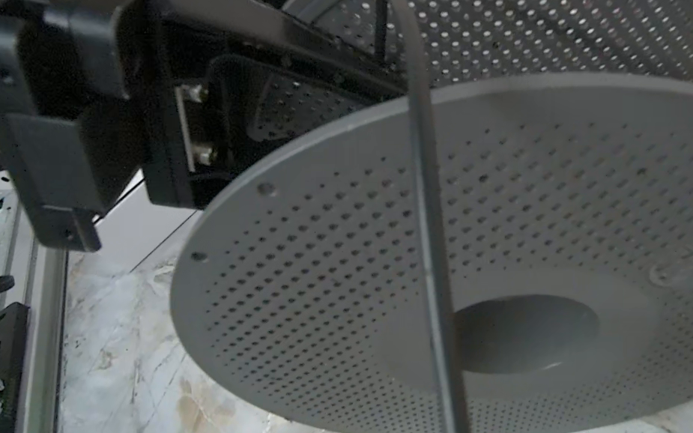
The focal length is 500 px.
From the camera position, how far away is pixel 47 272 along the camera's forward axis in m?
0.550

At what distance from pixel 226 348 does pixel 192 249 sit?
0.125 ft

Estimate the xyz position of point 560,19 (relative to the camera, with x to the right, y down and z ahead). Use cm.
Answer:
(6.3, -5.5, 13.6)

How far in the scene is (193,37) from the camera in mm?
140

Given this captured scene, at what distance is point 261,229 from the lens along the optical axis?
12.2cm

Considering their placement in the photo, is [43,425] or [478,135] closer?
[478,135]

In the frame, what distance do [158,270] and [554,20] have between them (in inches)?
15.57

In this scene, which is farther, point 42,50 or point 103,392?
point 103,392

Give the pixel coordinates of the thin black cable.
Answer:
(429, 169)

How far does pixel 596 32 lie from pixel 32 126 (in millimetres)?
146

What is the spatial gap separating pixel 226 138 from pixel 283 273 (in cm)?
5.2

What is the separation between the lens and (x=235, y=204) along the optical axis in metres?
0.118

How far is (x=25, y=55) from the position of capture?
0.394ft

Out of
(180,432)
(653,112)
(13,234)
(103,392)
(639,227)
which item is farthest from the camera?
(13,234)

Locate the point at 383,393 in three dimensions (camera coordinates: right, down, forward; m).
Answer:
(0.014, 0.053, 0.169)

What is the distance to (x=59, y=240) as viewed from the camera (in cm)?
15.5

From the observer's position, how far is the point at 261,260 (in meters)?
0.129

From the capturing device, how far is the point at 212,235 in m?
0.126
